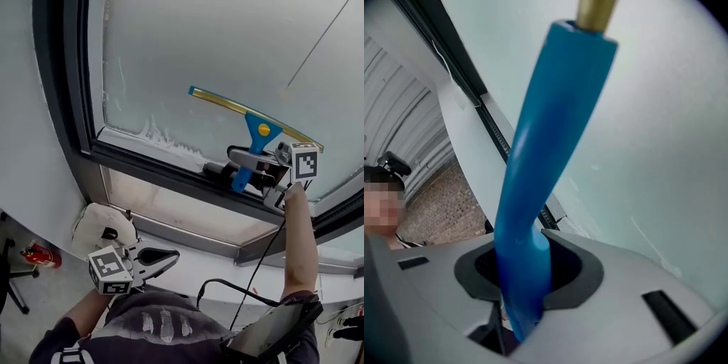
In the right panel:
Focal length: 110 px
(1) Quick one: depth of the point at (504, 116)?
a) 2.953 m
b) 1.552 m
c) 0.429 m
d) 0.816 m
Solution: c)
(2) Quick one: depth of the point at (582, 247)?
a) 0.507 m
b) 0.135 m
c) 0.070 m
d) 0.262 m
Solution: c)
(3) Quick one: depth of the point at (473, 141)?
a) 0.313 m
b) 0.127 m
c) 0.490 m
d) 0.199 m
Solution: c)
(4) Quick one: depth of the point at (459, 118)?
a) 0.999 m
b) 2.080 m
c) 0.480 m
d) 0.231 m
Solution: c)
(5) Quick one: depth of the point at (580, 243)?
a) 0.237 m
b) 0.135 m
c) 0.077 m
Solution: c)
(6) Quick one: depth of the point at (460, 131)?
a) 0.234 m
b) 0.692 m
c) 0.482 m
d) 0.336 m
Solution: c)
